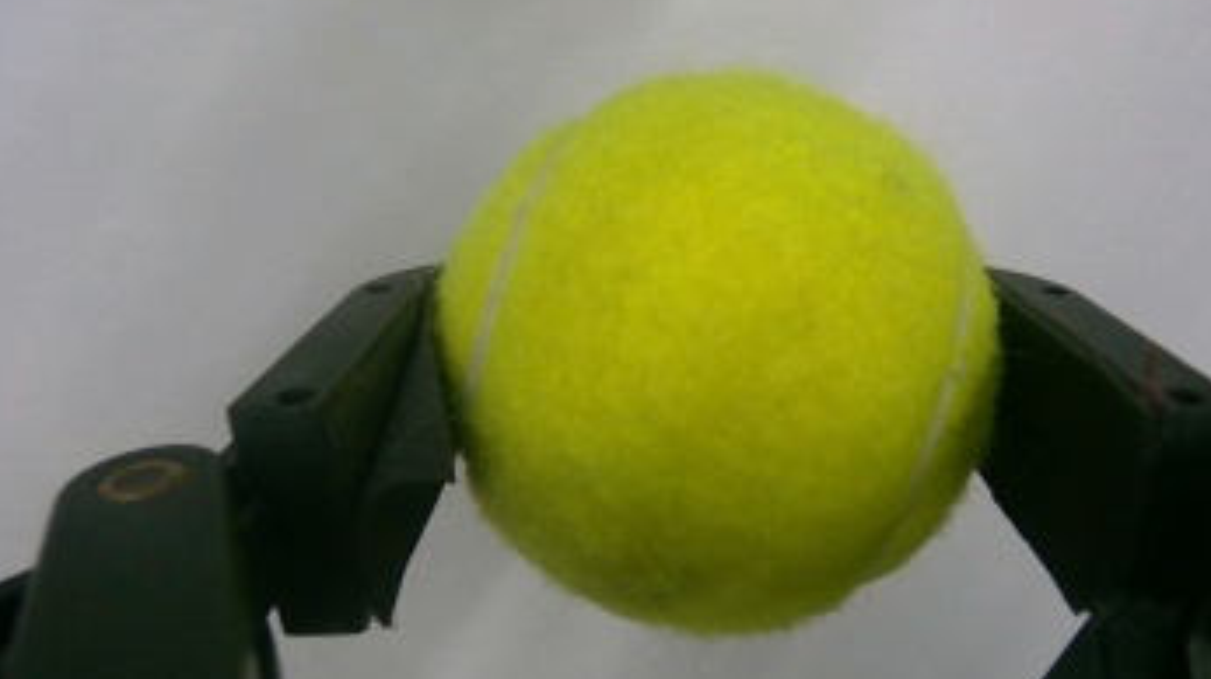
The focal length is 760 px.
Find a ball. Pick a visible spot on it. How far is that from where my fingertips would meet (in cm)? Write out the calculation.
Where the fingertips would meet: pixel (705, 331), depth: about 10.8 cm
Ball: pixel (715, 320), depth: about 6.9 cm
Ahead = object depth - fingertip depth = 6.9 - 10.8 = -3.9 cm
Right of the fingertips: about -0.1 cm
Down from the fingertips: about 0.1 cm
Straight-line distance = sqrt(ahead^2 + right^2 + down^2) = sqrt((-3.9)^2 + (-0.1)^2 + 0.1^2) = 3.9 cm
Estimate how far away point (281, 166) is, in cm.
16.9
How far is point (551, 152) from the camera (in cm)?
8.0
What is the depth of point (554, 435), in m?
0.074
